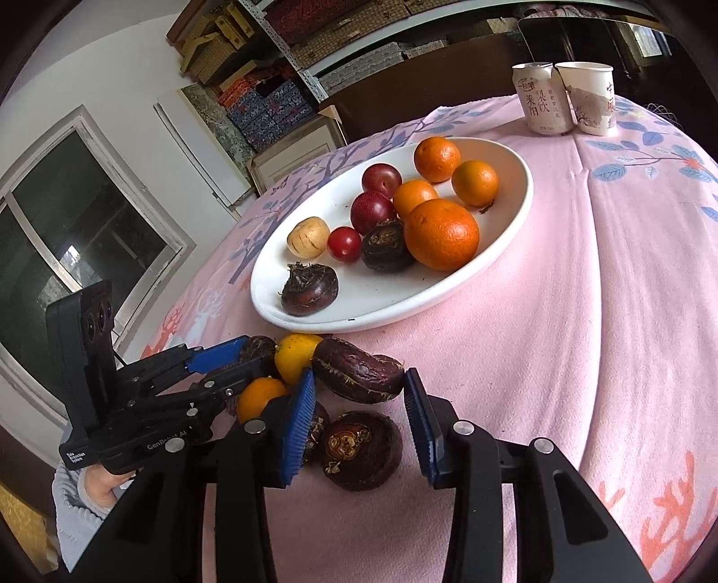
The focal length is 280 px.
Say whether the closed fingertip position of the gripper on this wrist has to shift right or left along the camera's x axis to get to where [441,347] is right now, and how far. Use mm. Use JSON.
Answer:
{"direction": "right", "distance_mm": 43}

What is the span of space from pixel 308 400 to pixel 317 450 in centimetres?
4.3

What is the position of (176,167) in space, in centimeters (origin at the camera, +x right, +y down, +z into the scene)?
(-96.6, -72.7, 107.3)

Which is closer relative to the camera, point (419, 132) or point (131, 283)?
point (419, 132)

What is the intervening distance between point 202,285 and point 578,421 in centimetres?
52.4

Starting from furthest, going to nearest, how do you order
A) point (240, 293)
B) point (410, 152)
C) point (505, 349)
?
point (240, 293) > point (410, 152) > point (505, 349)

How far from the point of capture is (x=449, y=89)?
76.7 centimetres

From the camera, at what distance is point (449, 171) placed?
8.89 inches

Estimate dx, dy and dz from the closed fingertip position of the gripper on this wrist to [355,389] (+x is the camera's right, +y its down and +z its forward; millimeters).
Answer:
(-3, -2, -19)

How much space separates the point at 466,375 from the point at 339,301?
0.107 metres

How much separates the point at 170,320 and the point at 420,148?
0.485 m

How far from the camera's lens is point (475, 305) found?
150 mm

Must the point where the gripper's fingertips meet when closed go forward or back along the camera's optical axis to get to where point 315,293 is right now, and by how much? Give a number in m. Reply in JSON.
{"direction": "forward", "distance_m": 0.058}

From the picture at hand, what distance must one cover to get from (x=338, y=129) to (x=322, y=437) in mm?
1231

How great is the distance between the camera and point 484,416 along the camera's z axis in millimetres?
108

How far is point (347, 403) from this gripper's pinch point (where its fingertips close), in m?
0.032

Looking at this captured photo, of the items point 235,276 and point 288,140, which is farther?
point 288,140

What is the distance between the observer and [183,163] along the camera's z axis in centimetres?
109.8

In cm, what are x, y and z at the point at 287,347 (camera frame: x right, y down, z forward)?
(-4.1, 2.3, 14.9)

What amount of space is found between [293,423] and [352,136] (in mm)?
1273

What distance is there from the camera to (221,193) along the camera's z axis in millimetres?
1304

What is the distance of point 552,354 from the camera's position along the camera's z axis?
10.6 centimetres

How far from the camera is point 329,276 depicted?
196 mm

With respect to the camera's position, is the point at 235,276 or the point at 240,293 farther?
the point at 235,276

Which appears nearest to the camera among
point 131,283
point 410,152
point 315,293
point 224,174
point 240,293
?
point 315,293

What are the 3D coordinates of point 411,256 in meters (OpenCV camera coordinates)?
(0.033, -0.032, 0.177)

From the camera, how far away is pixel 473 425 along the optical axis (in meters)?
0.077
